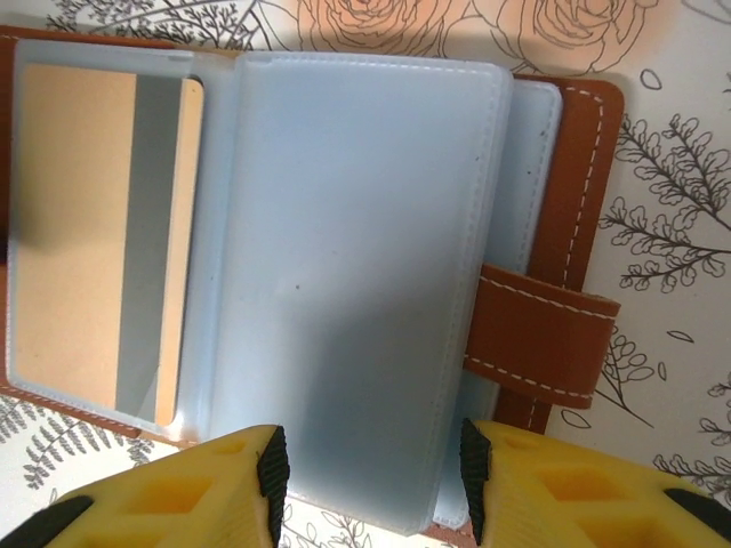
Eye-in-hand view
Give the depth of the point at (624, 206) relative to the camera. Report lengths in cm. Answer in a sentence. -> The camera sees the point at (624, 206) at a depth of 8.9 cm.
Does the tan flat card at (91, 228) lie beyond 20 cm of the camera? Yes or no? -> No
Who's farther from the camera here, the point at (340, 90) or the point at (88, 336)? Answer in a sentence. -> Of the point at (340, 90) and the point at (88, 336), the more remote from the camera is the point at (88, 336).
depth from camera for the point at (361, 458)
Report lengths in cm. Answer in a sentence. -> The point at (361, 458) sits 9.8 cm from the camera.
